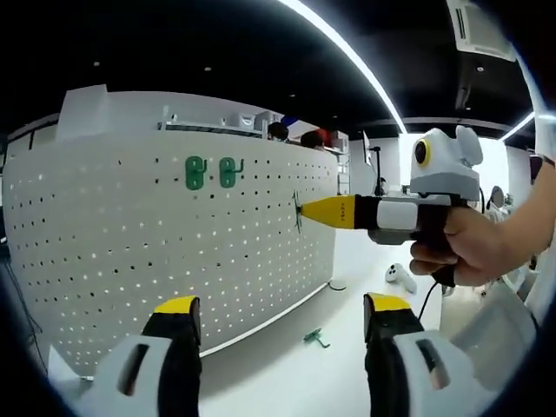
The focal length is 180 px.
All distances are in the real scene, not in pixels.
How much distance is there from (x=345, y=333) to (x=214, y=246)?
31.3 centimetres

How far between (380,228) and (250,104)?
11.965ft

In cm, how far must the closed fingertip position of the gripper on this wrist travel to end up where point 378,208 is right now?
9.3

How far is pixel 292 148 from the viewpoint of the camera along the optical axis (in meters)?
0.344

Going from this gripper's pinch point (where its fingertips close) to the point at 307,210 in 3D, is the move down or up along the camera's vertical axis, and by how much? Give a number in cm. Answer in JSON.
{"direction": "up", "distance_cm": 5.2}

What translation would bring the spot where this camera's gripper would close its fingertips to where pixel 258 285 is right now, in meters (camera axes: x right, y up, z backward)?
(-0.039, -0.086, -0.199)

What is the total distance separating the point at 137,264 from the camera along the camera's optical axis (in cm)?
17.4

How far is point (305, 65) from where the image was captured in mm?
2125

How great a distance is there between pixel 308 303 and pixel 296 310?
0.139 ft

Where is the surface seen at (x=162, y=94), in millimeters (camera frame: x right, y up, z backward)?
(-1770, 1776, -1914)

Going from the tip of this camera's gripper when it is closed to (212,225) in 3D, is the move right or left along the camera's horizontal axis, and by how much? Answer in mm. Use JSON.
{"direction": "left", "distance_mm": 94}

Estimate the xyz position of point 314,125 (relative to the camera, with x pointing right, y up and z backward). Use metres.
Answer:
(0.872, 2.252, -4.354)

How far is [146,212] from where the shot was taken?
181 mm

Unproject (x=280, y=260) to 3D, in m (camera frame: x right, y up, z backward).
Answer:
(-0.001, -0.095, -0.355)

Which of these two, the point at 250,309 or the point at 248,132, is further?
the point at 248,132

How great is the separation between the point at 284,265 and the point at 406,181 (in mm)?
5591

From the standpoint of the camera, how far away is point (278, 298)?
0.367 m

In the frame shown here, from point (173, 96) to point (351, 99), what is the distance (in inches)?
132.04

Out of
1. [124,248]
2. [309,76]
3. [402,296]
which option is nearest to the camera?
[124,248]

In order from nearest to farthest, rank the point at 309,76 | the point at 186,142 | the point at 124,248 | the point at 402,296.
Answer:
the point at 124,248, the point at 186,142, the point at 402,296, the point at 309,76

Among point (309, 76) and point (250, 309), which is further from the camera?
point (309, 76)

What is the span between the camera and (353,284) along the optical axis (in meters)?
0.496

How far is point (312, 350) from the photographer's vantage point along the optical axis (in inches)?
10.65

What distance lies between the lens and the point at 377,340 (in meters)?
0.061

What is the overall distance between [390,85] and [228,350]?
407.5 centimetres

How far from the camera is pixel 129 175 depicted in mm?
160

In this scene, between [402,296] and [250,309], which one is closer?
[250,309]
